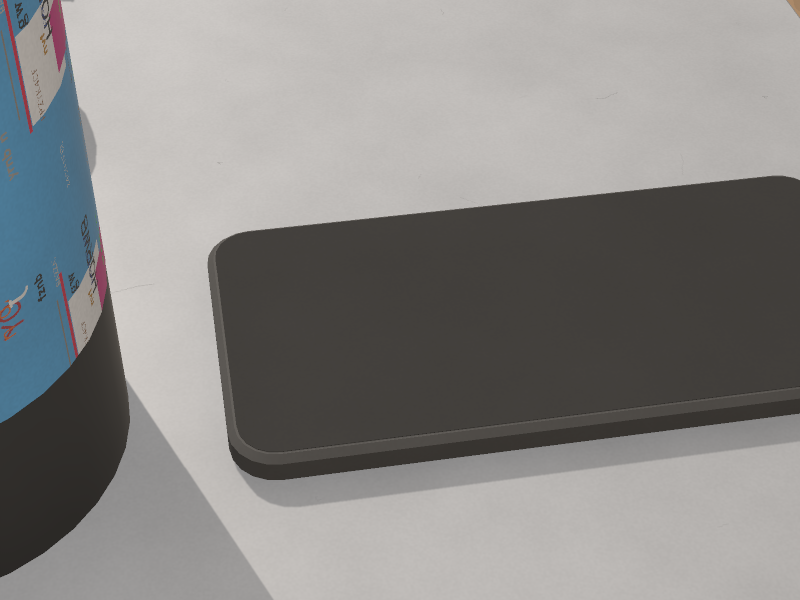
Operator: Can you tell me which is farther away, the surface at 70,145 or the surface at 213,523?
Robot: The surface at 213,523.
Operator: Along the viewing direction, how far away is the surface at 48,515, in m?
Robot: Around 0.286 m.
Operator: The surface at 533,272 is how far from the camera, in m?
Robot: Around 0.340 m.
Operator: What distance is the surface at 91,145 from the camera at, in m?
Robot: Around 0.387 m.
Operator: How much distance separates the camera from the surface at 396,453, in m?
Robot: Around 0.304 m.
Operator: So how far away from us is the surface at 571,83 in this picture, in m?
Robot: Around 0.410 m.
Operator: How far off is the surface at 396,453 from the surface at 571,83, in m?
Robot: Around 0.149 m.
